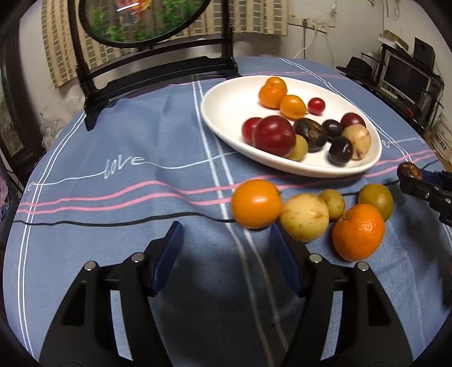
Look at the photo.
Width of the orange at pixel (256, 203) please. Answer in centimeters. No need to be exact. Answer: 4 cm
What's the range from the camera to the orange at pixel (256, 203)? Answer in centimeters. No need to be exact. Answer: 11 cm
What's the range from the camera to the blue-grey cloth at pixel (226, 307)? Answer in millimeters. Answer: 94 mm
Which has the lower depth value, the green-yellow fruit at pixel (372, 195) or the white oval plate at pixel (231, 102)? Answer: the green-yellow fruit
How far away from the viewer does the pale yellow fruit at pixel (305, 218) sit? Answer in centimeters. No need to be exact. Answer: 11 cm
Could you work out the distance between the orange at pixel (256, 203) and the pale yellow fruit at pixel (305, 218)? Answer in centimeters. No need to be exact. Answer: 4 cm
